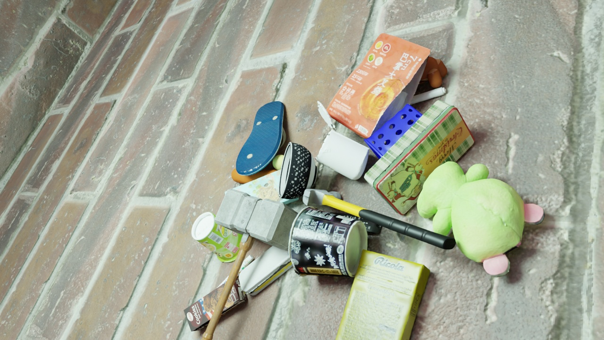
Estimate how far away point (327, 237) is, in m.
0.759
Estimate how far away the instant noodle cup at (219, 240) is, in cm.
102.0
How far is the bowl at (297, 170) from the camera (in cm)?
92.0
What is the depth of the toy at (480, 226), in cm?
71.5
